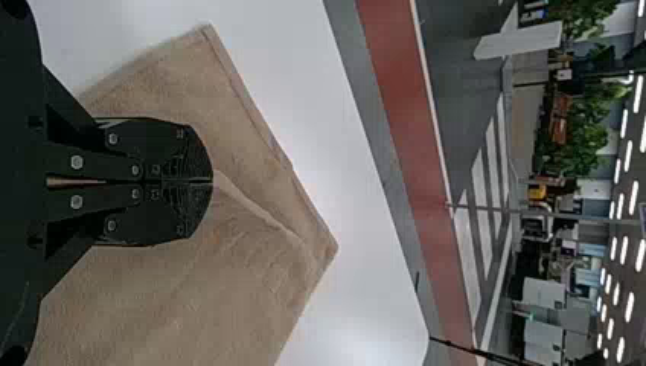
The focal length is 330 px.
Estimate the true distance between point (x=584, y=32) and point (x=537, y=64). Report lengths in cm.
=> Somewhere around 96.3 cm.
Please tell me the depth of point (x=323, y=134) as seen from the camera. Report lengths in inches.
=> The depth is 17.7 in.
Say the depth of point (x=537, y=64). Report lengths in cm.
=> Approximately 728.9 cm.
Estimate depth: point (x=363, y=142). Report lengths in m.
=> It's about 0.532 m away.
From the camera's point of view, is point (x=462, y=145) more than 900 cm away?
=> No.
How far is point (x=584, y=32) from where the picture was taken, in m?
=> It's roughly 6.805 m from the lens.
